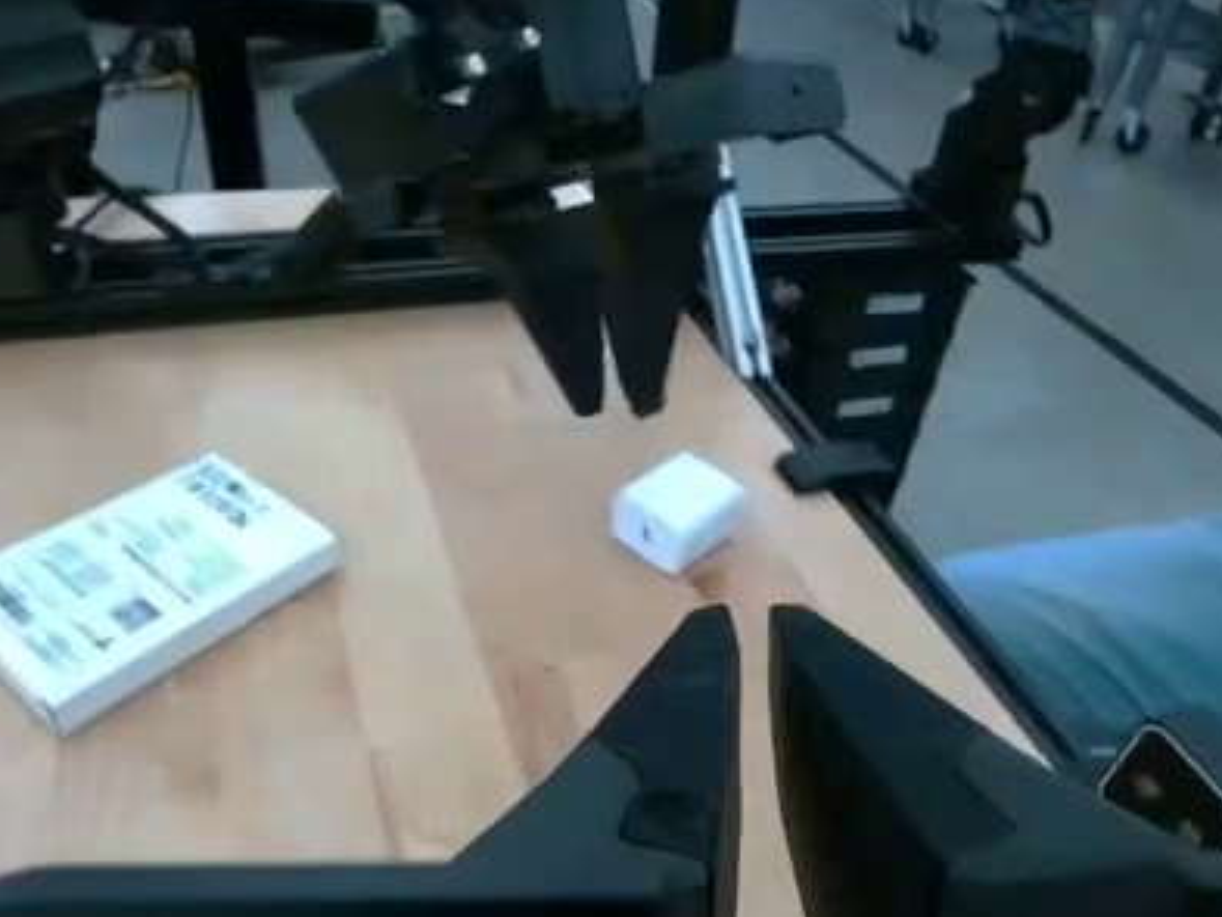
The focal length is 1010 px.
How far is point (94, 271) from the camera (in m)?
0.527
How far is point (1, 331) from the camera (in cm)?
49.5
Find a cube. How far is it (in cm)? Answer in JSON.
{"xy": [682, 514], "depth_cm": 41.1}
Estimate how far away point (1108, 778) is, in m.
0.332
